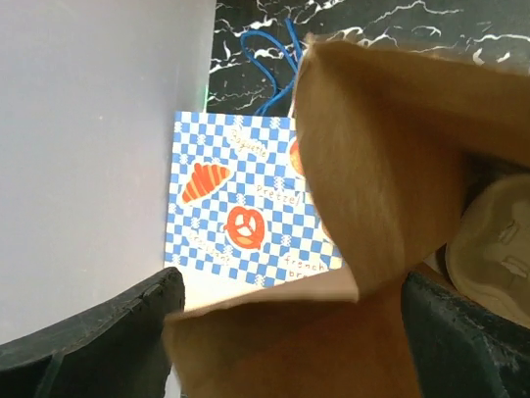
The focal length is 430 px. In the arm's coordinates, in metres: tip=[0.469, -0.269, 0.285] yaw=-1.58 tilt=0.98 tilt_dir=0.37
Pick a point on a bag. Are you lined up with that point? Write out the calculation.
Bag: pixel (246, 233)
Spot straight below the gripper: (432, 248)
Error right in the picture: about -0.194 m
Error up in the picture: about 0.010 m
Picture right, in the arm's axes = (cos(yaw), sin(yaw)) = (cos(-1.58), sin(-1.58)) = (-0.009, -1.000)
Picture up, in the arm's axes = (-sin(yaw), cos(yaw)) = (1.000, -0.009)
Move = error right * picture right + error up * picture up = -0.194 * (-0.009, -1.000) + 0.010 * (1.000, -0.009) = (0.012, 0.194) m
Goal = tip + move = (0.469, -0.269) + (0.012, 0.194) = (0.481, -0.075) m
Distance to move = sqrt(0.012^2 + 0.194^2) = 0.194 m
Lined up (within 0.02 m)? 0.194 >= 0.02, so no
